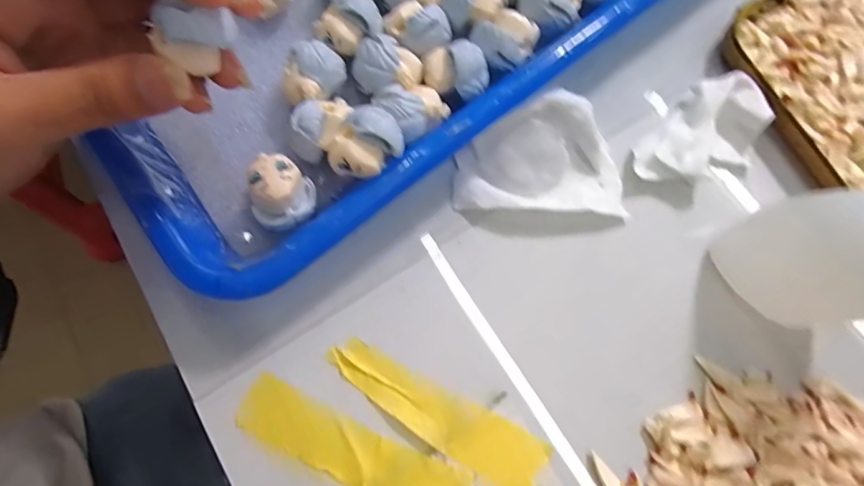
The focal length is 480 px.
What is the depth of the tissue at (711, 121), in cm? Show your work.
Edges: (749, 76), (645, 182)
Real size ≈ 6.3 cm
Size in pixels = √((749 - 645)² + (182 - 76)²) = 148 px
Distance from the camera = focal length · real size / size in pixels = 480 · 6.3 / 148 = 20.4 cm
